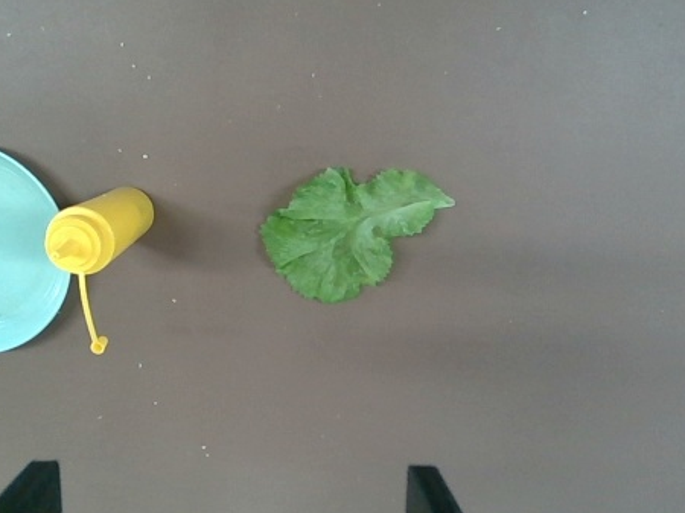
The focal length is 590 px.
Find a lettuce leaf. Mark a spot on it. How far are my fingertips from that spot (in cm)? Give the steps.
Where the fingertips would meet: at (239, 479), depth ≈ 16.4 cm
Lettuce leaf: at (326, 242), depth ≈ 53.4 cm
Forward = object depth − fingertip depth = 53.4 − 16.4 = 37.0 cm
Right of the fingertips ≈ 5.5 cm
Down from the fingertips ≈ -7.9 cm
Straight-line distance = √(forward² + right² + down²) = √(37.0² + 5.5² + (-7.9)²) = 38.2 cm
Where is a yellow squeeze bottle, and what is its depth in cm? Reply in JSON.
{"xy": [96, 230], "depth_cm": 39.2}
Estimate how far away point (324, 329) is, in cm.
56.4
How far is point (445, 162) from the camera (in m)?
0.52
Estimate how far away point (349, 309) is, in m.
0.56
